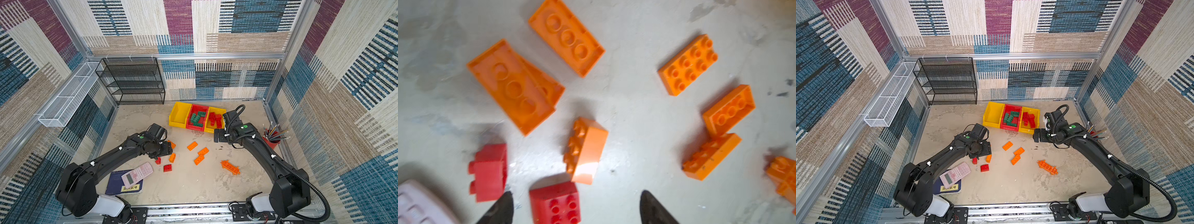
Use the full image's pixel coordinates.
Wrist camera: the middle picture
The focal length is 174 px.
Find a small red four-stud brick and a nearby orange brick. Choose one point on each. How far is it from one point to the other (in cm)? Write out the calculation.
Small red four-stud brick: pixel (556, 206), depth ≈ 15.9 cm
Nearby orange brick: pixel (586, 150), depth ≈ 14.9 cm
Difference in the image plane ≈ 5.7 cm
Depth difference = 15.9 - 14.9 = 1.0 cm
Total distance = sqrt(difference in the image plane^2 + depth difference^2) = sqrt(5.7^2 + 1.0^2) = 5.8 cm
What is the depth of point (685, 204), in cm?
22.9
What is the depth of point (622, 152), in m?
0.194
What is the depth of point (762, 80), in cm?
22.8
